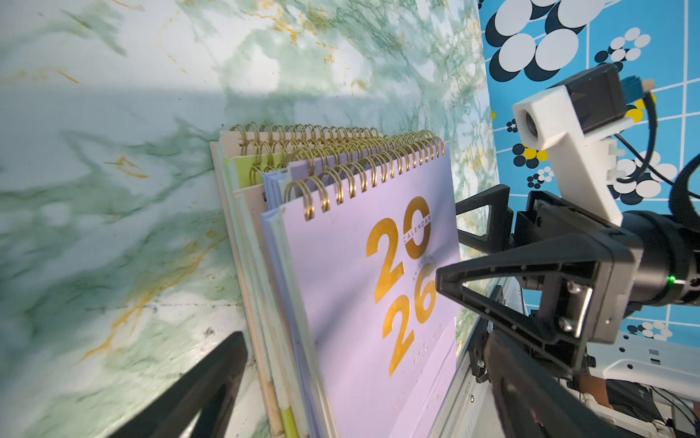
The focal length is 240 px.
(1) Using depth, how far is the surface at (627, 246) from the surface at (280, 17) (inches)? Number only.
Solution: 9.6
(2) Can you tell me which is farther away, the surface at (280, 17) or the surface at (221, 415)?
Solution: surface at (280, 17)
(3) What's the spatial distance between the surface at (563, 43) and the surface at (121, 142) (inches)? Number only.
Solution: 31.2
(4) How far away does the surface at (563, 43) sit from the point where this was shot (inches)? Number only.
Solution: 22.0
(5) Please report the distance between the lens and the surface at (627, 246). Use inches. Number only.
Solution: 4.6
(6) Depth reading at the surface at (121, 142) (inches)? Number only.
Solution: 4.4
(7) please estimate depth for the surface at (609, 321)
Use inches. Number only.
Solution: 4.7
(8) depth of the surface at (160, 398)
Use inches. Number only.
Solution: 2.5
